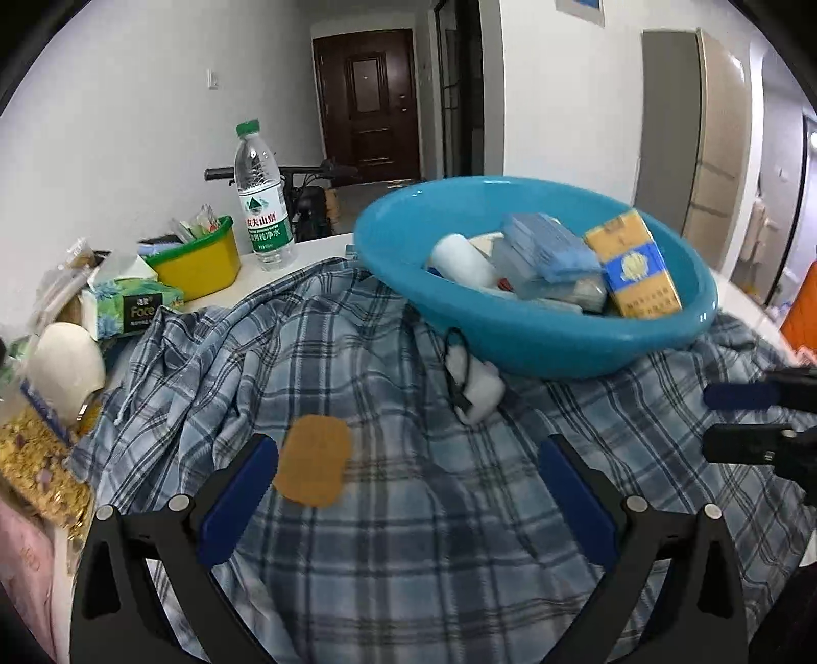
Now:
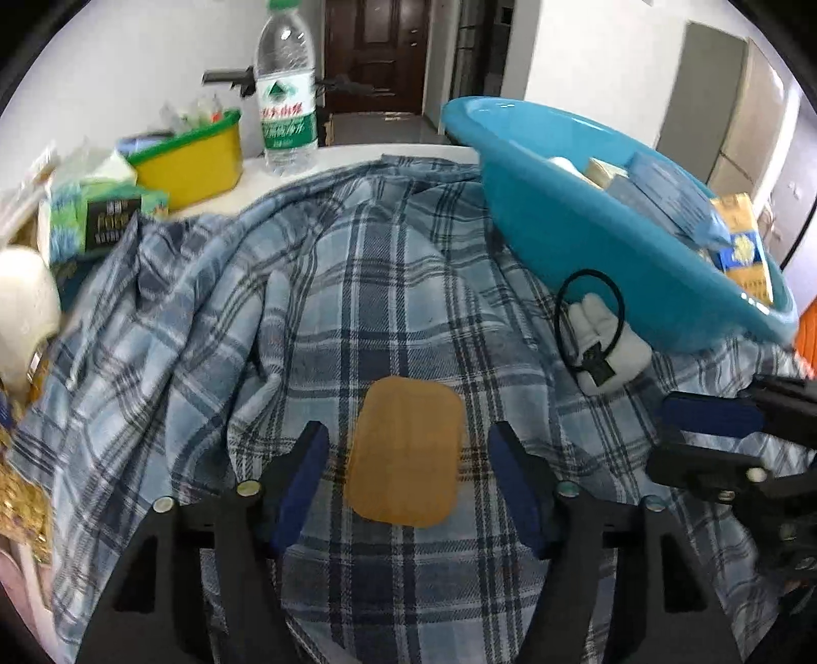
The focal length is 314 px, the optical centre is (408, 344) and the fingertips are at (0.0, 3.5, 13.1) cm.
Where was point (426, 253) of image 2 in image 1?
[344, 332]
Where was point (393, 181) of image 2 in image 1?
[341, 274]
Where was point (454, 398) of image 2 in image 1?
[348, 429]
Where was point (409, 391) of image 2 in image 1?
[317, 424]
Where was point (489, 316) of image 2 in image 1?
[374, 373]
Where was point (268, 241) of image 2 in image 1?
[246, 332]
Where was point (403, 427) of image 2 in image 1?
[312, 447]
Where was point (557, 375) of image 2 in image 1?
[438, 410]
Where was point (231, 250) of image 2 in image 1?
[222, 338]
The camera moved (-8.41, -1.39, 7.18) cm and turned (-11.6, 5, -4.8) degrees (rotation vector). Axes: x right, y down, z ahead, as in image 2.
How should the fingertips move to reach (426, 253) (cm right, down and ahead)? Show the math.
In image 1: (344, 332)
Lens distortion: small
With the camera's turn undone = (344, 332) rotated by (11.6, -5, 4.8) degrees = (316, 259)
Shift in x = 316 - 426 = -110 px
Pixels from centre = 316 - 408 = -92 px
Depth = (focal length · move right - pixels from centre · move ahead) / shift = (314 · (-8.41) - (-92) · 7.18) / (-110) = (-2640.74 - (-660.56)) / (-110) = -1980.18 / (-110) = 18.0 cm
Right of the camera ≈ 1.1 cm
Down from the camera ≈ -5.4 cm
From the fingertips = (right, down, depth) - fingertips = (1.1, -5.4, 18.0) - (0.0, 3.5, 13.1) = (1.1, -8.9, 4.9) cm
Would closing now pinch that exact spot? no
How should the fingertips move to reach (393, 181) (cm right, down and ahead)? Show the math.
In image 1: (341, 274)
Lens distortion: large, but it has little effect on this depth
With the camera's turn undone = (341, 274) rotated by (11.6, -5, 4.8) degrees = (315, 193)
Shift in x = 315 - 393 = -78 px
Pixels from centre = 315 - 408 = -93 px
Depth = (focal length · move right - pixels from centre · move ahead) / shift = (314 · (-8.41) - (-93) · 7.18) / (-78) = (-2640.74 - (-667.74)) / (-78) = -1973 / (-78) = 25.3 cm
Right of the camera ≈ -1.3 cm
Down from the camera ≈ -14.6 cm
From the fingertips = (right, down, depth) - fingertips = (-1.3, -14.6, 25.3) - (0.0, 3.5, 13.1) = (-1.3, -18.1, 12.2) cm
Would closing now pinch that exact spot? no
